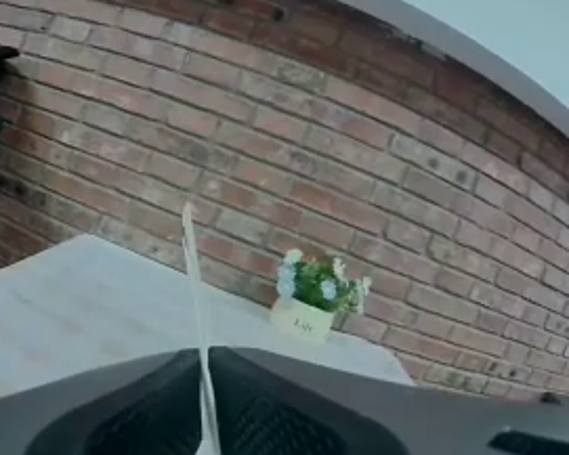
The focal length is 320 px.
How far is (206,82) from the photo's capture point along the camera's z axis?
619 millimetres

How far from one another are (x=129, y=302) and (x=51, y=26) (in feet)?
2.217

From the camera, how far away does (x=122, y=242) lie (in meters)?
0.651

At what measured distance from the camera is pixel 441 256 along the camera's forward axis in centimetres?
78.0

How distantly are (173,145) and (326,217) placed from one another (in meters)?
0.369

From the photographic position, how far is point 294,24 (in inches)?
24.64

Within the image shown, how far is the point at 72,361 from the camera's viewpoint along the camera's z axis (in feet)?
0.996

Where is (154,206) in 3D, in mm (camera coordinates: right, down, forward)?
(-281, -44, 649)

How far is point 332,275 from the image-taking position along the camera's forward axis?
639 mm

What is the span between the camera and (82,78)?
567 mm

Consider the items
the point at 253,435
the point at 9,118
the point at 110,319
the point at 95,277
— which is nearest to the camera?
the point at 253,435

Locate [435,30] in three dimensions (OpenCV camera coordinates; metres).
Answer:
(0.324, -0.382, 0.575)

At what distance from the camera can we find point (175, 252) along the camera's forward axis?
2.214 ft

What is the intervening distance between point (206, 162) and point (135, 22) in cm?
36.6

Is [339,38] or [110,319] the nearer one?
[110,319]

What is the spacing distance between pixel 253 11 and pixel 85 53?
1.299 ft

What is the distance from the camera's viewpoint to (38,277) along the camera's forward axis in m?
0.402

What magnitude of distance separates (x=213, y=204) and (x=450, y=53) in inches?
24.50

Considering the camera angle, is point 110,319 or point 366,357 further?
point 366,357

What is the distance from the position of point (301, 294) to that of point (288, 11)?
0.601 meters

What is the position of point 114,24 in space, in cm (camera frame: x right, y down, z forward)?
(-35.9, -46.4, 55.6)

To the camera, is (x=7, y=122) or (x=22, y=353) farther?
(x=7, y=122)

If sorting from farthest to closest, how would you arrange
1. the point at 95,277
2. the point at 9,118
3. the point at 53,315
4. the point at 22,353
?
the point at 9,118 → the point at 95,277 → the point at 53,315 → the point at 22,353
